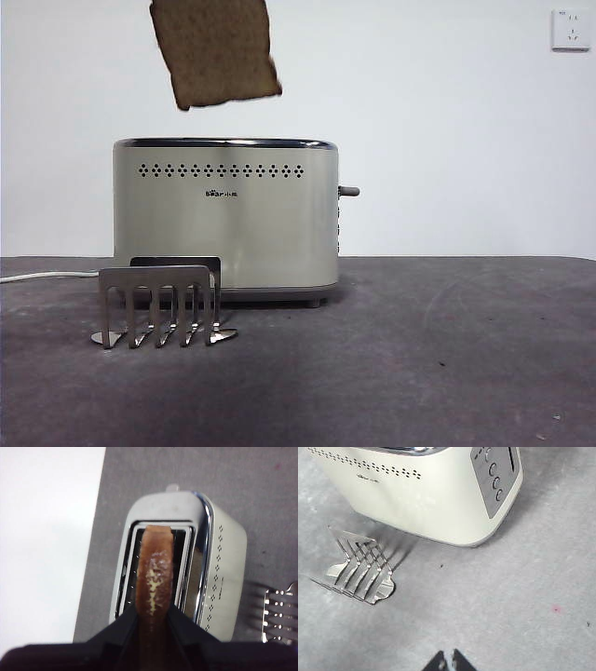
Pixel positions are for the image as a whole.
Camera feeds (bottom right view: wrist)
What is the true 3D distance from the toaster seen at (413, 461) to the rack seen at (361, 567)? 8.5in
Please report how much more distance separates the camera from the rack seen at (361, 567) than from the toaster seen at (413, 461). 6.5in
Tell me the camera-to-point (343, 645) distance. 18.5in
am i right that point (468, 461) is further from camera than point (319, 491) No
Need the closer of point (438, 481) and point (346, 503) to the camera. Point (438, 481)
